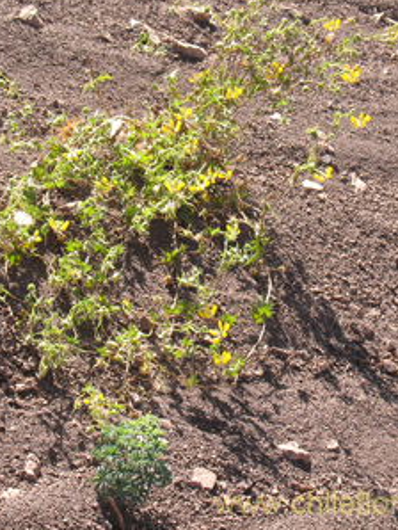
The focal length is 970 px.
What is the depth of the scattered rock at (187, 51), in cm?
387.1
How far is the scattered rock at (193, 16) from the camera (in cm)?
404.3
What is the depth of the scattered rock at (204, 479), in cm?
257.4
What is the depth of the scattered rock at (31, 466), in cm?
246.9
